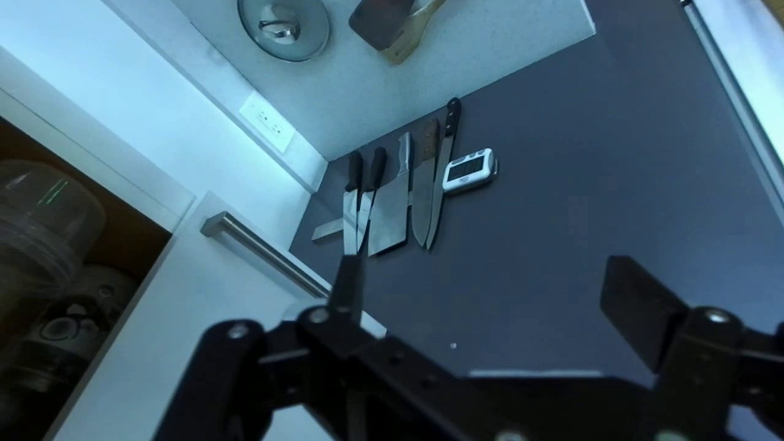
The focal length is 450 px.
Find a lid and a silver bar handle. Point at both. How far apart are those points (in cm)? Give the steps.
Lid: at (284, 23), depth ≈ 80.5 cm
Silver bar handle: at (222, 222), depth ≈ 41.5 cm
Difference across the image ≈ 35.9 cm
Depth difference = 80.5 - 41.5 = 39.0 cm
Total distance = √(difference across the image² + depth difference²) = √(35.9² + 39.0²) = 53.0 cm
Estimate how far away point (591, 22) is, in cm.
74.4
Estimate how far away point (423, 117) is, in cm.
92.9
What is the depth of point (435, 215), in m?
0.684
